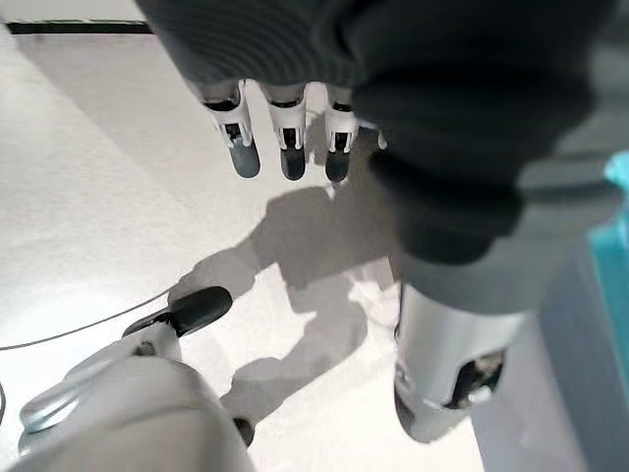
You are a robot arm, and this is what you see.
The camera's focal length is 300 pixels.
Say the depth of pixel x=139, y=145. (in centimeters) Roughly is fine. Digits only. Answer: 61
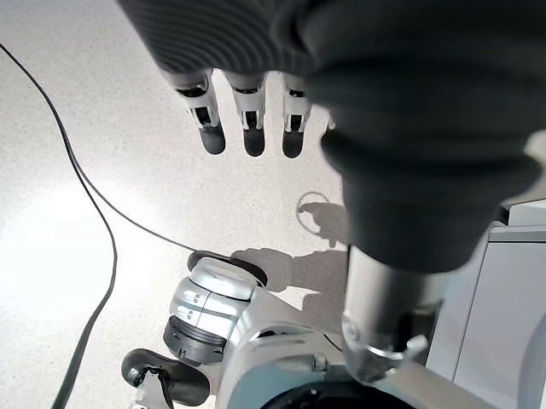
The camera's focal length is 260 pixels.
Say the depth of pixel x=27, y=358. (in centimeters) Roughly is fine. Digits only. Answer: 52
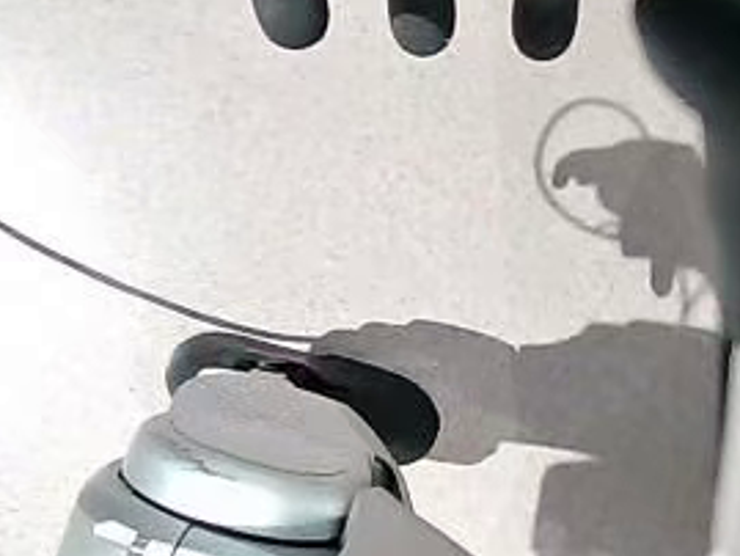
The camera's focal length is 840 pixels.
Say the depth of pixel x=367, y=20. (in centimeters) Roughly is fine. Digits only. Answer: 66
